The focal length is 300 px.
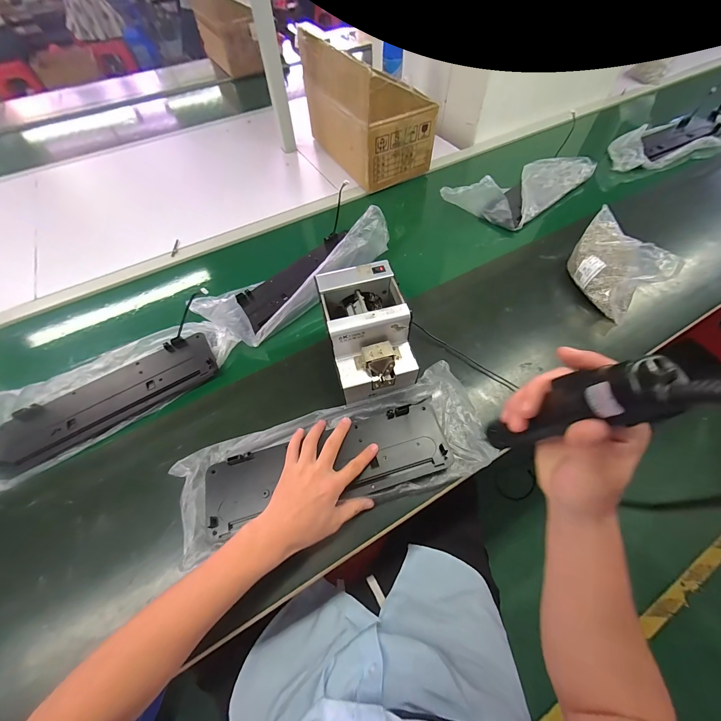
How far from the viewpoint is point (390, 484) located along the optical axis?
0.445m

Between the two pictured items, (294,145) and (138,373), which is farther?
(294,145)

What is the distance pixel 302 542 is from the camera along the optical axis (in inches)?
14.96

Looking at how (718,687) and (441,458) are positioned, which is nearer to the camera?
(441,458)

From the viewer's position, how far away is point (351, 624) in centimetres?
44.4

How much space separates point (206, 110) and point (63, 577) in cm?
278.4

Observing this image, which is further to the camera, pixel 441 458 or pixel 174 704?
pixel 174 704

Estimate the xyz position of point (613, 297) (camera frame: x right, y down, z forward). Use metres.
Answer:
(0.487, -0.121, 0.587)

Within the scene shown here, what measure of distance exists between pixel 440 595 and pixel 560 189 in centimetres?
95.7

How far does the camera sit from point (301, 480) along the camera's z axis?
0.407 meters

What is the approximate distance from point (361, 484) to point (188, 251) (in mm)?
699

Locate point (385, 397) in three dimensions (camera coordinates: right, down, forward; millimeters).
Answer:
(42, 63, 513)

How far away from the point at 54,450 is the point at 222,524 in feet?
1.046

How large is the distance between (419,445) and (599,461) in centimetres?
27.1

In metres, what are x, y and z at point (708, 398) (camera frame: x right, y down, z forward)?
(0.181, 0.020, 0.158)

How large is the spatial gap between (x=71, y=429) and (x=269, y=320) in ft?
1.210

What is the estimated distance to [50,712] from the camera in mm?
286

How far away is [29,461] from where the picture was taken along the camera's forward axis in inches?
19.11

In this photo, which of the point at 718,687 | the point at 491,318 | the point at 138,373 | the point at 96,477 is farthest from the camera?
the point at 718,687

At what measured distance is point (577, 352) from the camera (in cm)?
23.2

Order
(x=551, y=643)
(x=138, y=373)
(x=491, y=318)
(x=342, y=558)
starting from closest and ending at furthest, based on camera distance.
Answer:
1. (x=551, y=643)
2. (x=342, y=558)
3. (x=138, y=373)
4. (x=491, y=318)

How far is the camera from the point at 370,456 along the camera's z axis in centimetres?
45.2

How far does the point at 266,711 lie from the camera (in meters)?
0.395
